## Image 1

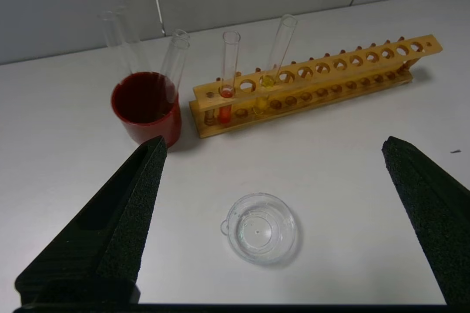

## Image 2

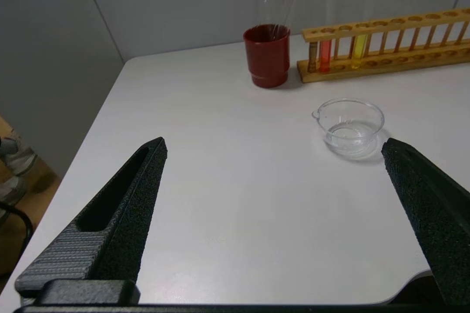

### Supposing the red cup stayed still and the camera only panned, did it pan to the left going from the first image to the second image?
yes

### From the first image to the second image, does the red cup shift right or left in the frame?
right

